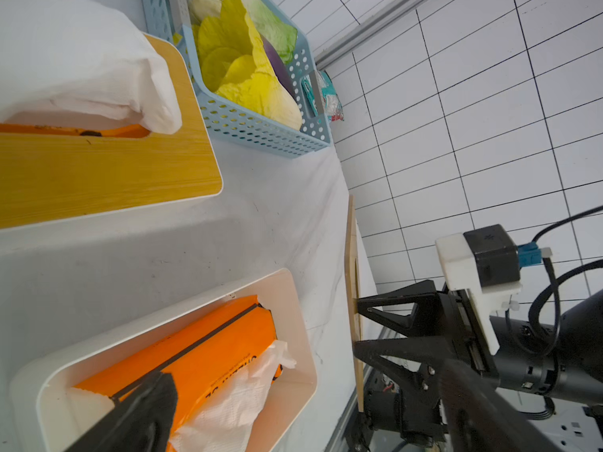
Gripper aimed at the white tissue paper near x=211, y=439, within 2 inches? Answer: no
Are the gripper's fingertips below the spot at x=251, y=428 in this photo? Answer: no
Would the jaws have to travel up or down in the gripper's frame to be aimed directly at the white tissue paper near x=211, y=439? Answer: down
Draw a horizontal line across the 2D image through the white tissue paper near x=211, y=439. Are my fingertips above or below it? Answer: above
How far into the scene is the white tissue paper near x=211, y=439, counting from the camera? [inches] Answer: 7.3 inches
